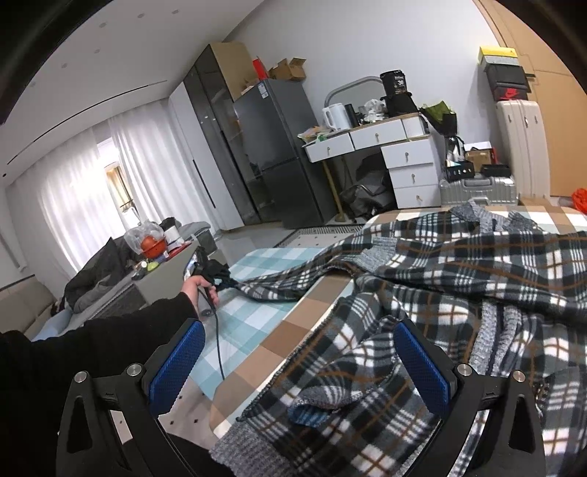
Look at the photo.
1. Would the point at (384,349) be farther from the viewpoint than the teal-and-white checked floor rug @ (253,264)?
nope
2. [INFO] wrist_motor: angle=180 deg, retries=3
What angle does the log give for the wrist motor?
180 degrees
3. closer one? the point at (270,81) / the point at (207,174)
the point at (270,81)
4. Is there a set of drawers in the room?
Yes, there is a white set of drawers toward the back of the room.
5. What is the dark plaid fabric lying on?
It is lying on a checked and striped cloth in a room.
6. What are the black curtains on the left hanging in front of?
The curtains on the left are white, not black, and they hang in front of a window.
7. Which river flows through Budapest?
The Danube
